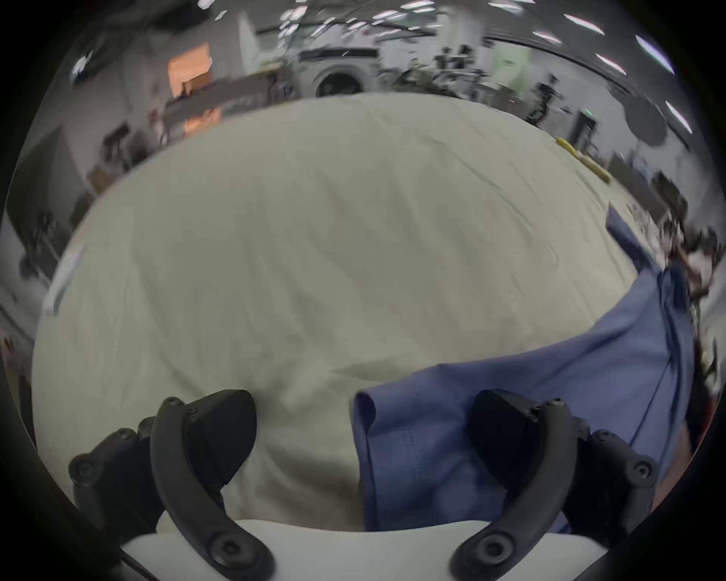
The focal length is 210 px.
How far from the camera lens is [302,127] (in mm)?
197

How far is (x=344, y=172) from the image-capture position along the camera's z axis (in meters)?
0.146

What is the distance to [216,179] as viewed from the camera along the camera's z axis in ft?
0.497

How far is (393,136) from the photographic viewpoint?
18.4cm

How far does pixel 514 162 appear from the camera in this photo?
0.181m

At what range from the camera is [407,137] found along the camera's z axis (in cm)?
18.5

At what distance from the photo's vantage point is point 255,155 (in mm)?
168
